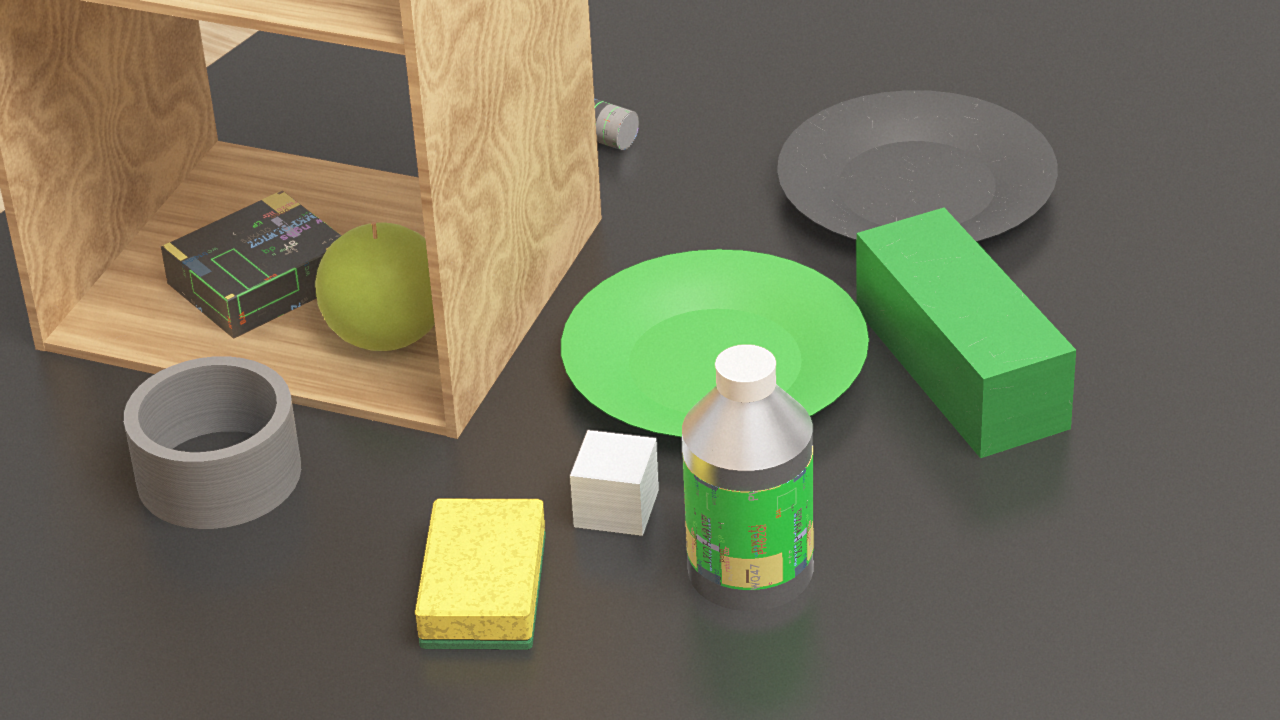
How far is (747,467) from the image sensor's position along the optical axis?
1411mm

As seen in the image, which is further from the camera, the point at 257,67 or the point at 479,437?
the point at 257,67

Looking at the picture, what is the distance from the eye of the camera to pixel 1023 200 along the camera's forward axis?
1.728 metres

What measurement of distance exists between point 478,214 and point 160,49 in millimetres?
294

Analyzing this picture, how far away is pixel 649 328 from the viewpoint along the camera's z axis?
5.438ft

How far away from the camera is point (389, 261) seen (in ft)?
5.267

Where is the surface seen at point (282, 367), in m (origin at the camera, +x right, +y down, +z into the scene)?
(-0.208, 0.004, 1.640)

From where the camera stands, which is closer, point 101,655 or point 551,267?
point 101,655

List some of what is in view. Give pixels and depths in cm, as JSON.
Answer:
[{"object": "sponge", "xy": [481, 574], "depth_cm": 146.2}, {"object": "cube", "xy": [614, 483], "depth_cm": 150.0}]

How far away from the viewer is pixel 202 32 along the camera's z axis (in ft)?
11.091

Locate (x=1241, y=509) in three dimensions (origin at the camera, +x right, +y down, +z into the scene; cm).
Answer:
(32.3, 8.0, 151.6)

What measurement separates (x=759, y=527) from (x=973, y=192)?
39.8 centimetres

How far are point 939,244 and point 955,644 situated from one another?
0.911 feet

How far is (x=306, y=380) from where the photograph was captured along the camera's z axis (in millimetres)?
1629

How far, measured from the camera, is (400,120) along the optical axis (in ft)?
6.078

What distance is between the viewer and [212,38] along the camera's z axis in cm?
336.9

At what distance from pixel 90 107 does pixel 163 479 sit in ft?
0.875

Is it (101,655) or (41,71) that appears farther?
(41,71)
